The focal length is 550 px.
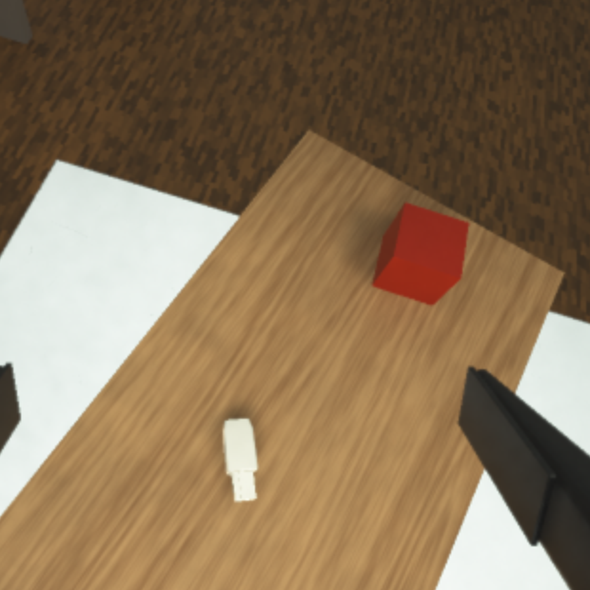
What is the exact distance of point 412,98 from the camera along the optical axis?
5.085ft

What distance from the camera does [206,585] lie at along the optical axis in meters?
0.295

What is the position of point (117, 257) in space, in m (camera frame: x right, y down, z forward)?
(-0.122, -0.025, 0.361)

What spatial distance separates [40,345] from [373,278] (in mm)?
226

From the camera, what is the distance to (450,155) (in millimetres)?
1485

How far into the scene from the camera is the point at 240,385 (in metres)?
0.342

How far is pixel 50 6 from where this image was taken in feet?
4.766

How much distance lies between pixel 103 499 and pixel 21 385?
0.084 m

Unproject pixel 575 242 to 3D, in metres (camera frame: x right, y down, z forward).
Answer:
(0.687, -0.133, 1.437)

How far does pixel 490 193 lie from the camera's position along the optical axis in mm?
1455

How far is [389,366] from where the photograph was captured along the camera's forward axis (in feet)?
1.206

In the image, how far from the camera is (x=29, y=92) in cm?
131.8

